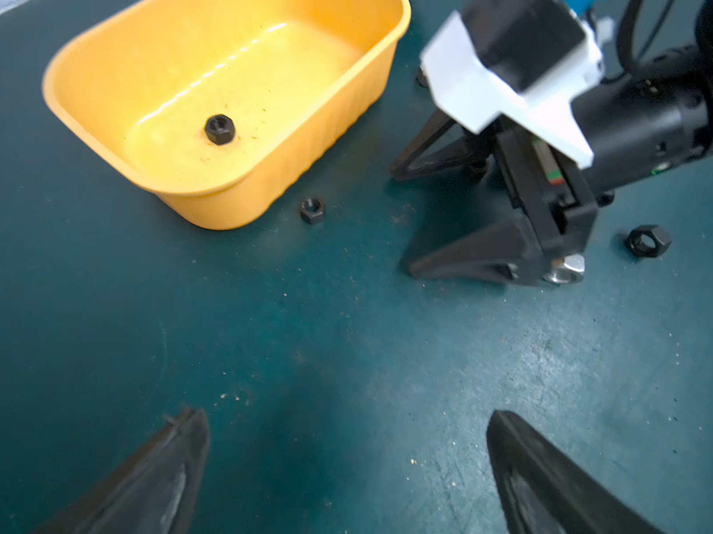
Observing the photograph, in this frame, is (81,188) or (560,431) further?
(81,188)

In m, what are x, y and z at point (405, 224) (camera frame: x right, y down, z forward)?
(0.037, -0.030, 0.227)

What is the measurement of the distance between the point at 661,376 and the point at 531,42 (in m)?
0.216

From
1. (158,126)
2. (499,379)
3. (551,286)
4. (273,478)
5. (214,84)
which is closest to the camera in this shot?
(273,478)

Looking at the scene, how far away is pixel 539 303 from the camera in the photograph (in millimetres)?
212

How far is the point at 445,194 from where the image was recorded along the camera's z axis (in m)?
0.240

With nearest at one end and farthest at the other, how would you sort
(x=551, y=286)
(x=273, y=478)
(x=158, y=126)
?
(x=273, y=478) < (x=551, y=286) < (x=158, y=126)

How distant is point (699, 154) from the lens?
0.514ft

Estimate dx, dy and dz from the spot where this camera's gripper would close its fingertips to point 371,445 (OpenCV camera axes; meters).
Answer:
(0.011, 0.047, 0.076)

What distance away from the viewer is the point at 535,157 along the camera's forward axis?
17.1 centimetres

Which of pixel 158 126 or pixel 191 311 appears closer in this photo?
pixel 191 311

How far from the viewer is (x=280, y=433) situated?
6.76 inches

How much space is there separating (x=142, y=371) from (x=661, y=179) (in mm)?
417

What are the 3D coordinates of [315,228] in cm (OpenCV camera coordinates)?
(-3.1, -2.7, 22.1)

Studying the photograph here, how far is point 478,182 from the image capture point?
24.6 centimetres

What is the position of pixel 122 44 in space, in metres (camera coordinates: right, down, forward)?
(-0.172, -0.154, 0.211)

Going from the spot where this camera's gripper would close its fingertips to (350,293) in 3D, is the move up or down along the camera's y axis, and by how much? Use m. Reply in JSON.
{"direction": "up", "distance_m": 0.031}

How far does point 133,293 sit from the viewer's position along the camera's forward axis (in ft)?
0.639

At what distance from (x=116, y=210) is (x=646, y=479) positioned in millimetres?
376

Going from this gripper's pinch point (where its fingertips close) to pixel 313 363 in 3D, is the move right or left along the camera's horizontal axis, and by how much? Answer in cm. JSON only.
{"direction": "left", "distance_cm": 2.4}

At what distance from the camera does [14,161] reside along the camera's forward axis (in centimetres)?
22.5

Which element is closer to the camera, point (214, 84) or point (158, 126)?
point (158, 126)

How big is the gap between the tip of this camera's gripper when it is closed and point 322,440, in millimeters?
89

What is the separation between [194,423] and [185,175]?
7.77 inches

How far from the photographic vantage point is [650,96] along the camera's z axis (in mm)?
152

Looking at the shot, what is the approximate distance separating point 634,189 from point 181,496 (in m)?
0.349

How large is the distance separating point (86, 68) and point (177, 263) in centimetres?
14.4
